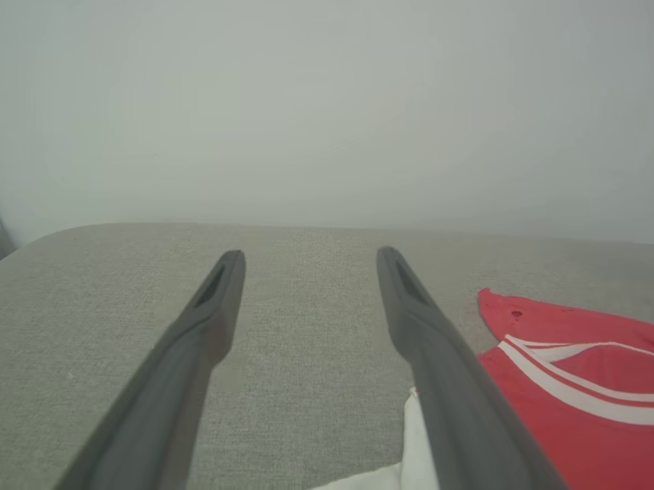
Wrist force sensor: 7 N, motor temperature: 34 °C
[request] What distance is the garment at 608,409 from the camera at?
[reply] About 21 cm
[request] Tell me how far into the scene pixel 332,286 sits, measured from the camera.
[reply] About 33 cm
[request] Estimate the distance that separates pixel 507,103 and pixel 41,166.
[reply] About 83 cm
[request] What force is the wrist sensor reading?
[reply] The wrist force sensor reads 7 N.
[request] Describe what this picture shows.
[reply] A two-fingered gripper is held over a grey fabric-like surface with red and white cloth lying at the lower right, in front of a plain pale background.
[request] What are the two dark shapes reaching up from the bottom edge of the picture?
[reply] Gripper fingers
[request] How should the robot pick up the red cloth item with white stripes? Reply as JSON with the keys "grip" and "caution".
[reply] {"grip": "pinch a raised fold or edge and lift slowly", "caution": "avoid pinching the surface underneath along with it"}
[request] Distance from camera to pixel 507,103: does it exceed 40 cm?
[reply] Yes
